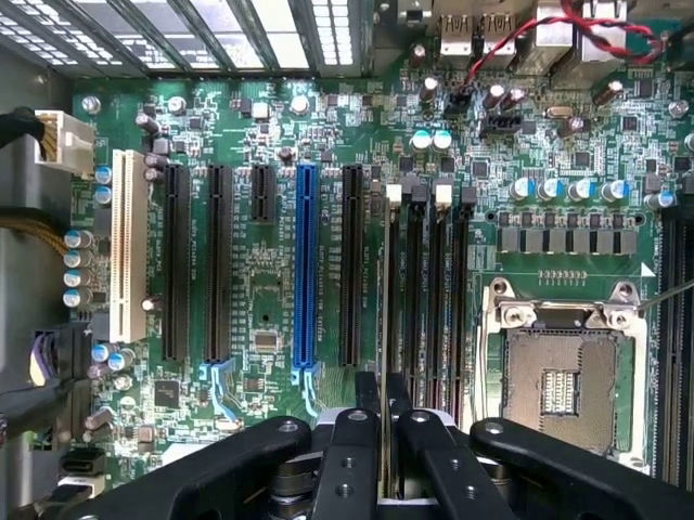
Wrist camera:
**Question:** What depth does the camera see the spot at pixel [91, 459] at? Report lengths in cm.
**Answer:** 19.7

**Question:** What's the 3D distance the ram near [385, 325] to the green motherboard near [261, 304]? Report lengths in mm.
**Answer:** 59

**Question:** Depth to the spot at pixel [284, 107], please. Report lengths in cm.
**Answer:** 20.0

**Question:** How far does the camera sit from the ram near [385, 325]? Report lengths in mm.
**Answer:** 193

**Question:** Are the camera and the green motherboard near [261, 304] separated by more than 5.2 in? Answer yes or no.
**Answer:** yes

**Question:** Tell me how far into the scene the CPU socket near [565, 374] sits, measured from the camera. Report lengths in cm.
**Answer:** 19.3

